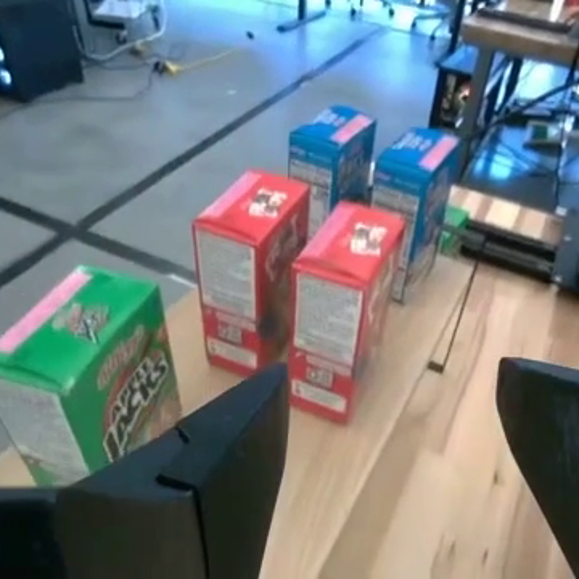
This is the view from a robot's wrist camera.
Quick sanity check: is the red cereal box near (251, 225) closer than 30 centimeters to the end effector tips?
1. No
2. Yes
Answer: 2
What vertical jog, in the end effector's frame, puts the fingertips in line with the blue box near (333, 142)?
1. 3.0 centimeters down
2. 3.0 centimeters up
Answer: 2
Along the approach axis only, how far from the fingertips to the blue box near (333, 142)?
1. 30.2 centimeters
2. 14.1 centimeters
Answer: 1
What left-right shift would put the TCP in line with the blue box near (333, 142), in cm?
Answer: 1.9 centimeters left
